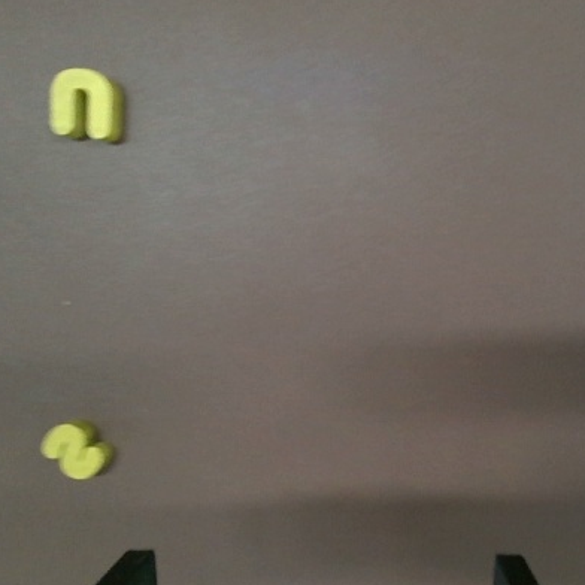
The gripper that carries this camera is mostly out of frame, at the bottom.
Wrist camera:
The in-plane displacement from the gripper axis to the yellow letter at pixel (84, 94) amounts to 9.5 centimetres left and 15.2 centimetres up.
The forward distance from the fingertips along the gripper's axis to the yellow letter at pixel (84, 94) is 7.1 centimetres.
